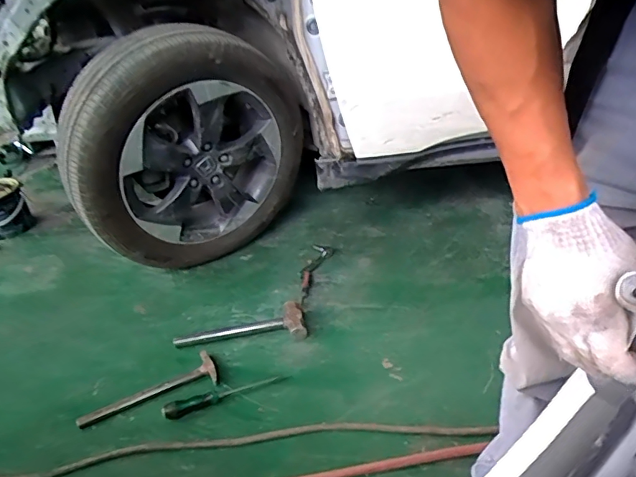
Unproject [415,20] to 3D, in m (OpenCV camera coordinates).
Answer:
(0.231, -0.515, 1.181)

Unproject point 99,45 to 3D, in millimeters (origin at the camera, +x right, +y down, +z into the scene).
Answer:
(-583, -514, 1332)

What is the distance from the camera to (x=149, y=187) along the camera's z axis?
1257 millimetres

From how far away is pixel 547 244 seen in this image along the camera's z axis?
404mm

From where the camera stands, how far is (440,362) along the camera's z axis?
1.142 metres

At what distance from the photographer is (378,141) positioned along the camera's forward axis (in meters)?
1.279

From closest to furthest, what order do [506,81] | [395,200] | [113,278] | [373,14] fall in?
[506,81] → [373,14] → [113,278] → [395,200]

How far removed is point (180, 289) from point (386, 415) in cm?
66.9

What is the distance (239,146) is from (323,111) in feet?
0.813

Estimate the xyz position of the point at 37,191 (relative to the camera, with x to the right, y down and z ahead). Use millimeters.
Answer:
(-993, -166, 1762)

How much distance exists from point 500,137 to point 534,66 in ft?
0.193

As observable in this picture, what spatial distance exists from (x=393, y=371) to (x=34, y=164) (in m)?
1.241

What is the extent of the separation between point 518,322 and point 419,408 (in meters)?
0.488

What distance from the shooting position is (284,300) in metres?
1.337

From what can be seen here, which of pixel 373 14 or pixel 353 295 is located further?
pixel 353 295

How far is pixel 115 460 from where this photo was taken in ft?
3.090

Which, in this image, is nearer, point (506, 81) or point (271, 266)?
point (506, 81)

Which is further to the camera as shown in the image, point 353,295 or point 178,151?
point 353,295

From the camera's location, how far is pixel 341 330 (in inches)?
48.83

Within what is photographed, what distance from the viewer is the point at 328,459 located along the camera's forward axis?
94.2 centimetres

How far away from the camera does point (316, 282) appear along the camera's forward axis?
137.7 cm

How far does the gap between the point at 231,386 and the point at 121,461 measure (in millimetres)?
255

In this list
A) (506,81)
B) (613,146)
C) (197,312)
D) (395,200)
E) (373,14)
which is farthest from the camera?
(395,200)
